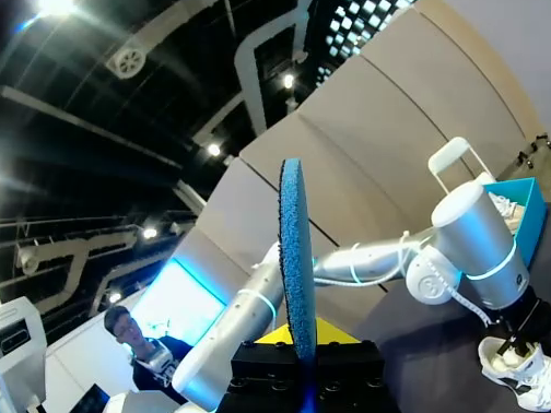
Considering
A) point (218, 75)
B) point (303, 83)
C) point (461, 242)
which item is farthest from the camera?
point (303, 83)

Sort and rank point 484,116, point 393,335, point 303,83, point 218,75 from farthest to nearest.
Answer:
point 303,83 > point 218,75 > point 484,116 > point 393,335

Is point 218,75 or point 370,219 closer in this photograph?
point 370,219

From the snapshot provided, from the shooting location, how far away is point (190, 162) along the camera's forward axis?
5.980 m

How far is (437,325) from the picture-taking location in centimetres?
51.4

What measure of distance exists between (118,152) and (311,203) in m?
4.555

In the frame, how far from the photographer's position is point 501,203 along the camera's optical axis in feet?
1.560

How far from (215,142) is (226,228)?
472.2 cm

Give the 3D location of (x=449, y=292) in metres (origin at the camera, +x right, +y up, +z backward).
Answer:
(0.266, -0.127, -0.261)

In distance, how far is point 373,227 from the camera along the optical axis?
1759 millimetres

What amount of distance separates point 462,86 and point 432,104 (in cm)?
39.6

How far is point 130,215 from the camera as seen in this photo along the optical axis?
5.491 metres

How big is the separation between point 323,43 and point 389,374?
621.6 centimetres

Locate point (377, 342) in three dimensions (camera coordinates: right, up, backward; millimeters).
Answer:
(376, -511, -696)

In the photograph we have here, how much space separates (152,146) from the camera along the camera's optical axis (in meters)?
4.871

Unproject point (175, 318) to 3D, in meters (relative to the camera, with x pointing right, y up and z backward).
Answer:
(-0.930, -0.951, -1.744)

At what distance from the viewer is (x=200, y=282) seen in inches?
75.79

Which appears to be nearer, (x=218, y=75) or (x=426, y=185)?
(x=426, y=185)

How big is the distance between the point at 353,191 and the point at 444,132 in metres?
1.057

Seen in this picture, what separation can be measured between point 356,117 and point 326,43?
4322 millimetres

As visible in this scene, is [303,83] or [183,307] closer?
[183,307]

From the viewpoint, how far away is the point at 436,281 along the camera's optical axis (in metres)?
0.273

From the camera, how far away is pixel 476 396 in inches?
8.73
